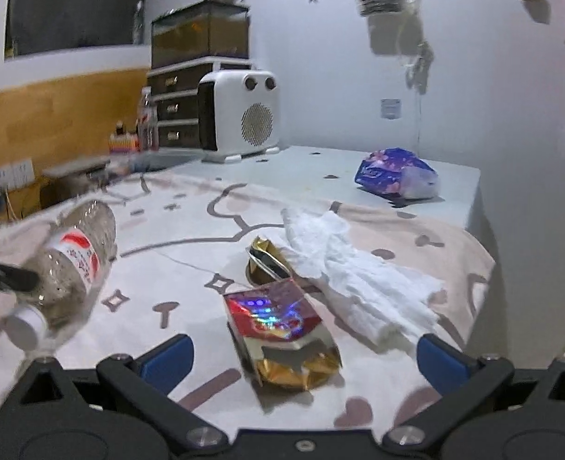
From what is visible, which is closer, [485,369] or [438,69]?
[485,369]

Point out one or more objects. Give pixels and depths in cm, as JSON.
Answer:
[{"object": "red foil snack bag", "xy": [282, 324], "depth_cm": 21.1}]

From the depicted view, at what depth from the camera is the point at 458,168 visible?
74.9 centimetres

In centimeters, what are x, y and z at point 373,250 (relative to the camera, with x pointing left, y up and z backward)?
(-9.6, -2.1, -35.6)

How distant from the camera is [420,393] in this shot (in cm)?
17.8

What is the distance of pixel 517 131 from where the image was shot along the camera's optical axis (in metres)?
0.706

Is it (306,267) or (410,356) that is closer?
(410,356)

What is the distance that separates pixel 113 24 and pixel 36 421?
1645mm

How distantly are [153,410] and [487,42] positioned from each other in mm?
966

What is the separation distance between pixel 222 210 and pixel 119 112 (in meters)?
1.071

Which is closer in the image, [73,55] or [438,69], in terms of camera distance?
[438,69]

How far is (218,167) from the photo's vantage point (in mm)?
827

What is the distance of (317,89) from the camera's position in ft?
3.287

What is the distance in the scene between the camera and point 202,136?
2.788ft

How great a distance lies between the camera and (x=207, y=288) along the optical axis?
30.2 centimetres

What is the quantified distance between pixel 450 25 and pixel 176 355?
0.957 metres

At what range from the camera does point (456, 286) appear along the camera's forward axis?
282mm

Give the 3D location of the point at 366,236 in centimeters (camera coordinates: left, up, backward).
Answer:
(-9.6, -0.7, -38.6)
